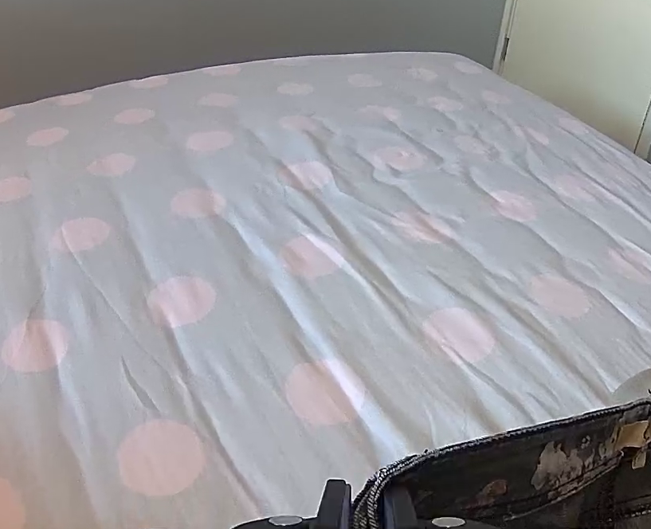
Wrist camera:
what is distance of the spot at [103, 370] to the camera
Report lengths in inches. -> Approx. 19.1 in
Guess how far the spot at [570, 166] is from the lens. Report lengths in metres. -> Approx. 0.893 m
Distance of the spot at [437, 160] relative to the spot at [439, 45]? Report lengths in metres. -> Approx. 1.584 m
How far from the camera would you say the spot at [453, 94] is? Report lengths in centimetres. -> Approx. 112.8 cm
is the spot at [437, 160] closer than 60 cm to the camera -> No
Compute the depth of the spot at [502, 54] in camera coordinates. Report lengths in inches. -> Approx. 93.3 in
